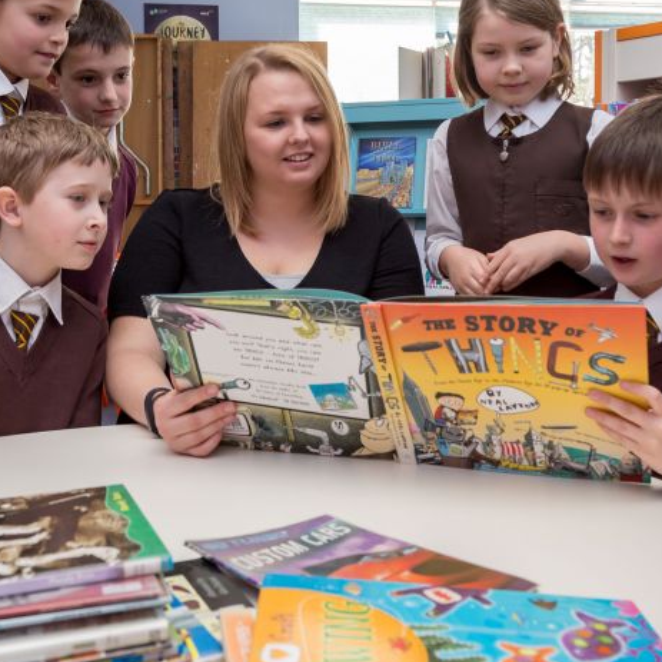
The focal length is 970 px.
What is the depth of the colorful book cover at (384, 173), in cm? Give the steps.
Edges: (403, 135), (403, 211)
Physical size ≈ 29.0 cm
Size in the image = 211 - 135 = 76 px
Depth = focal length · physical size / size in the image = 970 · 29.0 / 76 = 370.1 cm
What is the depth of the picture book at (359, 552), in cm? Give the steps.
Edges: (186, 543), (534, 587)
Physical size ≈ 29.2 cm
Size in the image = √((534 - 186)² + (587 - 543)²) = 351 px
Depth = focal length · physical size / size in the image = 970 · 29.2 / 351 = 80.7 cm
